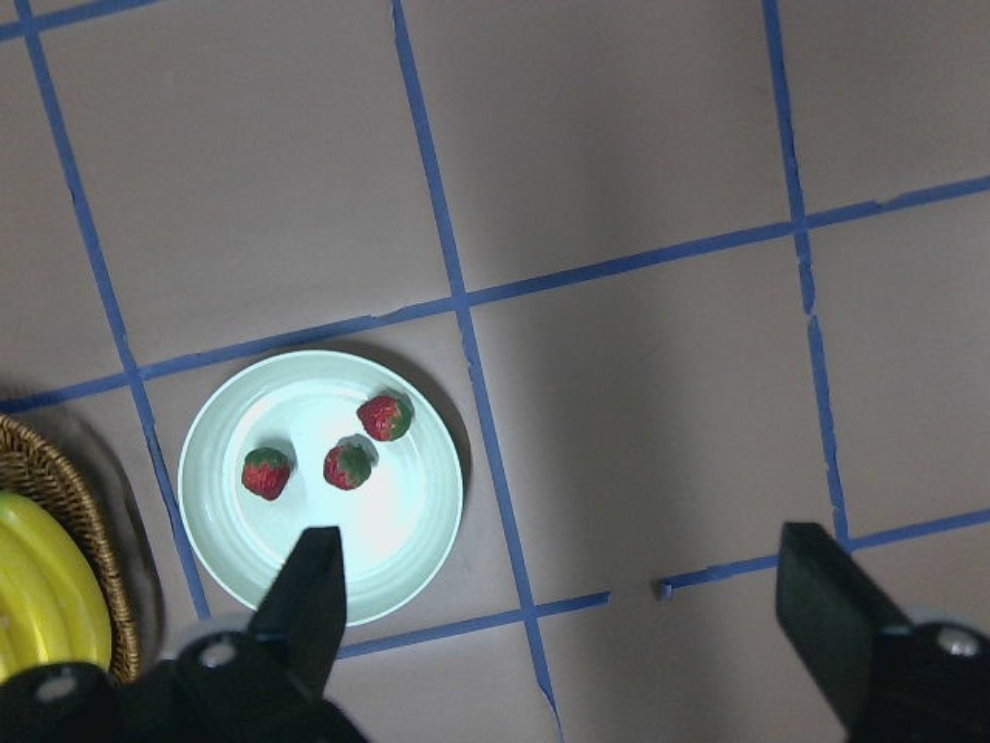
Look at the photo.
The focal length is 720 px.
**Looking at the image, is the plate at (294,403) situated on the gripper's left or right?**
left

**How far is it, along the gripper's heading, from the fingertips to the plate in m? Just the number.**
0.340

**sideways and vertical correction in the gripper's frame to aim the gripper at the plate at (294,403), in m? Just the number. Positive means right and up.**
[-0.168, -0.057]

